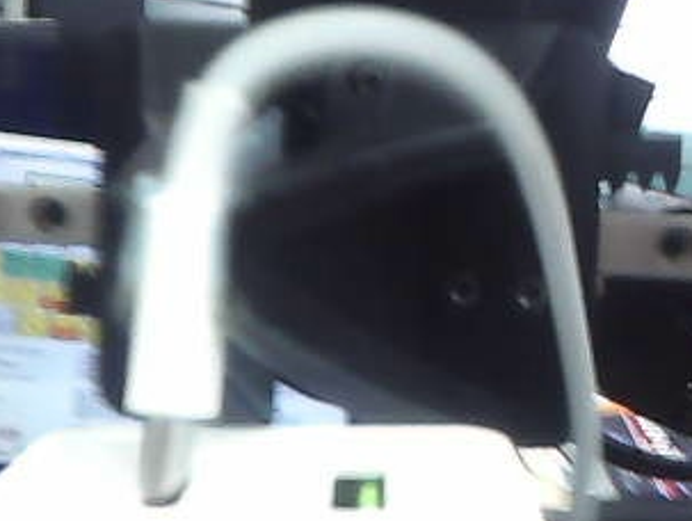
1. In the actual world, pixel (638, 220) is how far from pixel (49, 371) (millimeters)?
My estimate is 589 mm.
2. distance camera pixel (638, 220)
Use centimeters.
About 16.1 cm.
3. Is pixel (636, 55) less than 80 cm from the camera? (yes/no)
no
